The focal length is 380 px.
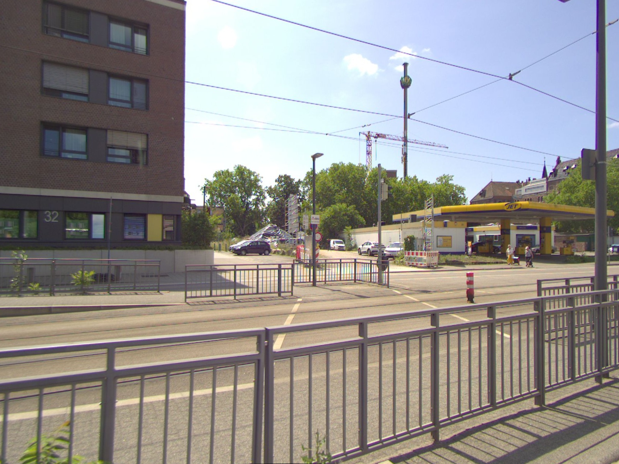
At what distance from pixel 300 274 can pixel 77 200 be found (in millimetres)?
11855

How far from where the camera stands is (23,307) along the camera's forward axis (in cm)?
807

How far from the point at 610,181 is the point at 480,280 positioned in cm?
8150

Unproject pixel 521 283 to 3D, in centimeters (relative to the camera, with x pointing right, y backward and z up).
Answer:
(784, -1450, -182)

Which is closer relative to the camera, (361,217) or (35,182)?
(35,182)

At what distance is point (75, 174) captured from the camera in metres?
18.6

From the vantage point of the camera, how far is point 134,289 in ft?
36.1

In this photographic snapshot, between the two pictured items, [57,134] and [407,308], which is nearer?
[407,308]

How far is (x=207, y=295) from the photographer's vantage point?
34.0 ft

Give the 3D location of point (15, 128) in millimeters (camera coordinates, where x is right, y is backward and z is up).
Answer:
(-13898, -17397, 4696)

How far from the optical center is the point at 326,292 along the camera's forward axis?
38.4ft

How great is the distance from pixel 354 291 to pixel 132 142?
15.1 m

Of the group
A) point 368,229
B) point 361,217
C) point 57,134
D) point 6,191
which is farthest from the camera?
point 361,217

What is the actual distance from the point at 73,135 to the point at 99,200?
11.3ft

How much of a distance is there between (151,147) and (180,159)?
1633mm

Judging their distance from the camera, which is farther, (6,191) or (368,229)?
(368,229)

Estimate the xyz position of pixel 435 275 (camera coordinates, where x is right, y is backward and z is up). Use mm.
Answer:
(5459, -16912, -1837)

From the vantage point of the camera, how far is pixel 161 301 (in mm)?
9364

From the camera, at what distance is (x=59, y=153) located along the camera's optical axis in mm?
18525

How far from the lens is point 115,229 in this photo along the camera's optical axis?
19.6 metres

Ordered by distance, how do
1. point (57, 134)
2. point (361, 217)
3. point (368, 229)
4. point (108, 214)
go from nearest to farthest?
point (108, 214), point (57, 134), point (368, 229), point (361, 217)

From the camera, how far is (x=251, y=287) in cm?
1138

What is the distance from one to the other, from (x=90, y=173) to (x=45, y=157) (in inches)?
79.2
